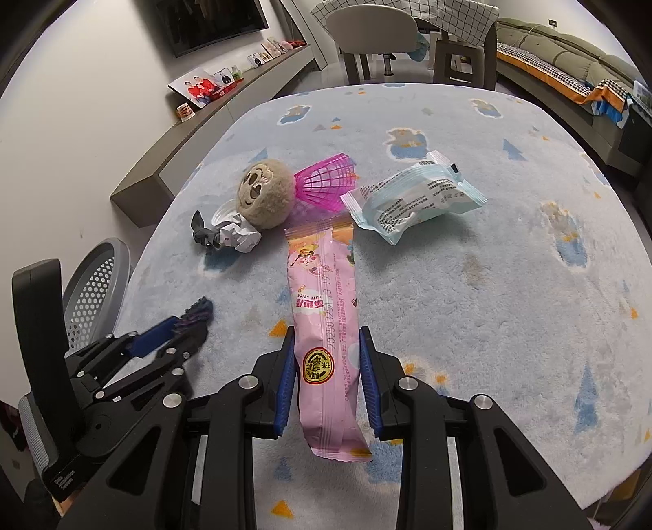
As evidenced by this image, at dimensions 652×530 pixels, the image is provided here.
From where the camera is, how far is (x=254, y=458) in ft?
0.433

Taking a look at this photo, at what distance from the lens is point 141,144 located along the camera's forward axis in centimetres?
74.4

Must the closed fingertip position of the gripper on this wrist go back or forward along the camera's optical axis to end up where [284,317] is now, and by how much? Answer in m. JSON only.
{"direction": "forward", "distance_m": 0.055}

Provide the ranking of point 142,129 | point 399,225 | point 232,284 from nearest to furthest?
point 399,225
point 232,284
point 142,129

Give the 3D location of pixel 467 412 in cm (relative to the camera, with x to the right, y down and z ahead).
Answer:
(4.6, 4.4, 6.4)

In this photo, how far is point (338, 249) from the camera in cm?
13.5

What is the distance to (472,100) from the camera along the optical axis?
1.056 feet

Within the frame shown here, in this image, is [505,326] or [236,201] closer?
[505,326]

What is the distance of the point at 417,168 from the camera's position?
0.174m

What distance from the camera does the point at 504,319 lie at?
0.144m

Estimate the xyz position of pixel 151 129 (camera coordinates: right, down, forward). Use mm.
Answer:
(-796, -676, 773)

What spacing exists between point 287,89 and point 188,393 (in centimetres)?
251.9

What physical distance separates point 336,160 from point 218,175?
0.208 m

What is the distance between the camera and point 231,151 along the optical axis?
0.356m

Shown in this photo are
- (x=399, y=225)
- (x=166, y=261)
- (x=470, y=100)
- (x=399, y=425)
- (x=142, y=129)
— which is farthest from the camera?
(x=142, y=129)

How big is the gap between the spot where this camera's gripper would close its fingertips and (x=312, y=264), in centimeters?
4.4

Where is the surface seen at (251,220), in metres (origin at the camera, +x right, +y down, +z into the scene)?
(-0.066, -0.050, 0.208)

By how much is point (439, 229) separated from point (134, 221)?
3.479ft

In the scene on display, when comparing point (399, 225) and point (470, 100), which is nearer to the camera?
point (399, 225)

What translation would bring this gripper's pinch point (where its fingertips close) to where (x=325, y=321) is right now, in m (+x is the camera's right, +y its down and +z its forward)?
(-0.002, -0.018, -0.023)

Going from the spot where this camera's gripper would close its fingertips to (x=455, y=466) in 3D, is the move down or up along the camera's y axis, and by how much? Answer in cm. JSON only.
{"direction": "down", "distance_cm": 7.2}

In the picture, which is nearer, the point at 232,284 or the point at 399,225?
the point at 399,225

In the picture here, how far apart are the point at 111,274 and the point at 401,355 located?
13.80 inches

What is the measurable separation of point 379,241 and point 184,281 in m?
0.194

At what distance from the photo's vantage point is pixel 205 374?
17.2cm

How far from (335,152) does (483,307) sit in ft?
0.789

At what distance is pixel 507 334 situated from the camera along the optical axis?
0.453ft
